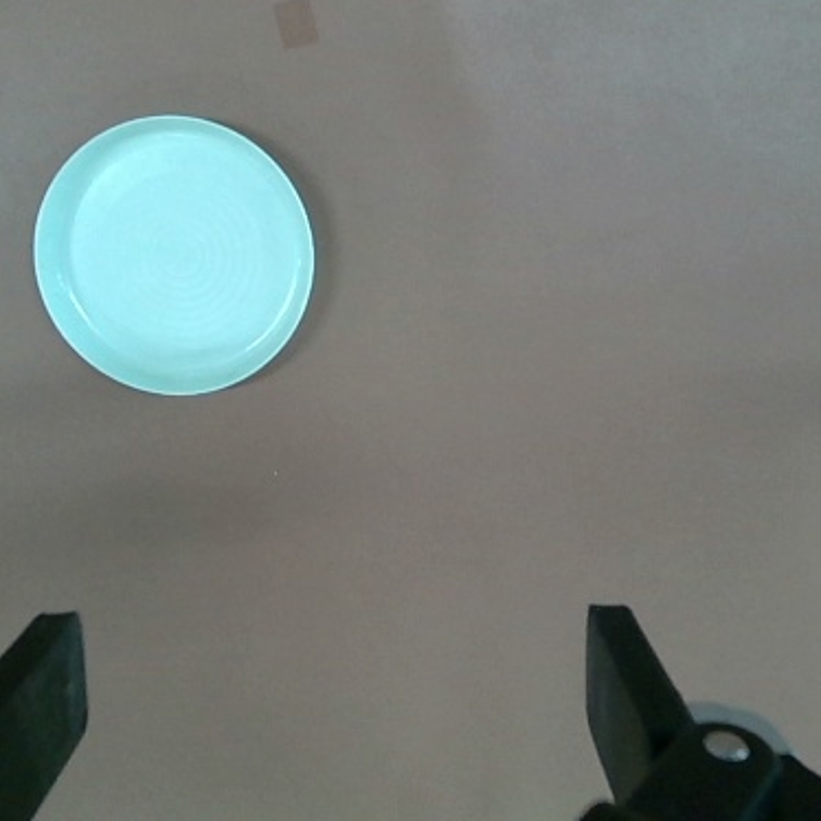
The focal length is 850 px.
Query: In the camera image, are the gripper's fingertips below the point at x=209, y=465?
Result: yes
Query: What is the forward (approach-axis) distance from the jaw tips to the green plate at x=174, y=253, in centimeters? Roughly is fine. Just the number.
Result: 42
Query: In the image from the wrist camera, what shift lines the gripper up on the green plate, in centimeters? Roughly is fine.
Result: left 14, then up 6
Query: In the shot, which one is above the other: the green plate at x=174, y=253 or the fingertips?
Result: the green plate at x=174, y=253
